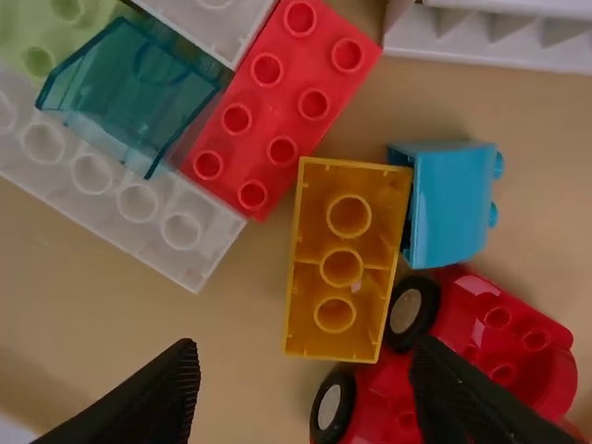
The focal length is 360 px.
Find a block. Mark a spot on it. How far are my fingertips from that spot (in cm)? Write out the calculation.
Where the fingertips would meet: at (305, 356), depth ≈ 9.5 cm
Block: at (350, 208), depth ≈ 10.8 cm
Forward = object depth - fingertip depth = 10.8 - 9.5 = 1.3 cm
Right of the fingertips ≈ 1.3 cm
Down from the fingertips ≈ -4.0 cm
Total distance = √(forward² + right² + down²) = √(1.3² + 1.3² + (-4.0)²) = 4.4 cm
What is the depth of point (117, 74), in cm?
9.3
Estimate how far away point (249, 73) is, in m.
0.101
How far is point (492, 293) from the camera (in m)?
0.117
